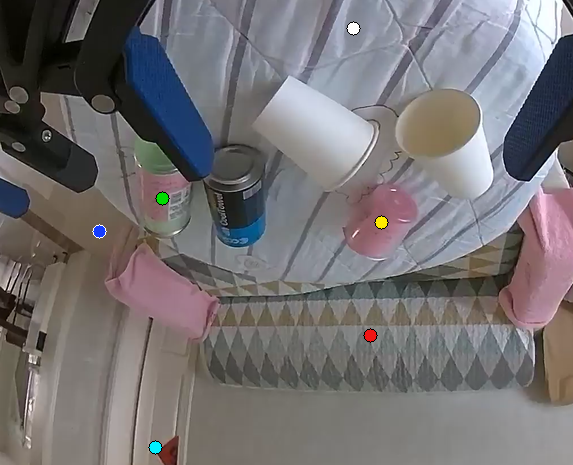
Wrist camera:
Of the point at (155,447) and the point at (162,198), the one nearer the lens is the point at (162,198).
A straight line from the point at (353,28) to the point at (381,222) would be 20 cm long.
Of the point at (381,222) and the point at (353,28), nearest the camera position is the point at (353,28).
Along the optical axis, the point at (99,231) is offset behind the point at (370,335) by 83 cm.
